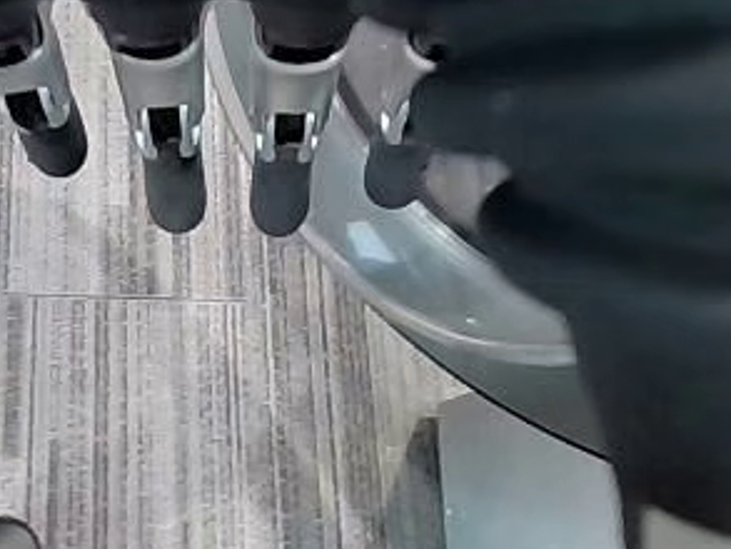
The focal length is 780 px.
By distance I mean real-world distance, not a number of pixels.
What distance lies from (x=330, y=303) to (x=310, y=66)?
0.509 meters

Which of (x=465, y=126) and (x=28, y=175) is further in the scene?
(x=28, y=175)

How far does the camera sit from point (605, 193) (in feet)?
0.212

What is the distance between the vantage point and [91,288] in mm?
571

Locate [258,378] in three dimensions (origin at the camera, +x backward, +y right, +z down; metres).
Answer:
(-0.596, -0.084, 0.081)

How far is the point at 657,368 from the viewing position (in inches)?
2.74

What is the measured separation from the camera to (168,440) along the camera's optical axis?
559 millimetres

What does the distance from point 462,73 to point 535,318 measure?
0.966ft

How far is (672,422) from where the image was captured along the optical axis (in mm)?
72

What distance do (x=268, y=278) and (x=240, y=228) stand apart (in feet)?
0.155

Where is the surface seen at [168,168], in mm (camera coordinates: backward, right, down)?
(-181, -47, -25)

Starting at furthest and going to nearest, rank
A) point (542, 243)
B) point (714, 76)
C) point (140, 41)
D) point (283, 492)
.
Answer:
point (283, 492)
point (140, 41)
point (542, 243)
point (714, 76)

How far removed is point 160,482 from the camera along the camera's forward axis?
547 mm

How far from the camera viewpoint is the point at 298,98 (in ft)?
0.465

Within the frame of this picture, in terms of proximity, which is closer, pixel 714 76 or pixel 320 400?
pixel 714 76

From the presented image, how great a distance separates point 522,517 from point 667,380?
460 millimetres

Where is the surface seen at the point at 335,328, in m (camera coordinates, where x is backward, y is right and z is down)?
(-0.630, -0.025, 0.044)

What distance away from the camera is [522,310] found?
0.356 meters

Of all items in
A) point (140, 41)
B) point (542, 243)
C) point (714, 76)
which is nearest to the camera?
point (714, 76)

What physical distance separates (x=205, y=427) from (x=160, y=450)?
38 millimetres

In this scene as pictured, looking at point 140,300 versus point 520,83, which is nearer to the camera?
point 520,83

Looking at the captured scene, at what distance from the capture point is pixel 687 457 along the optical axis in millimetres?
74

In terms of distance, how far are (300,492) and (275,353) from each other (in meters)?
0.109
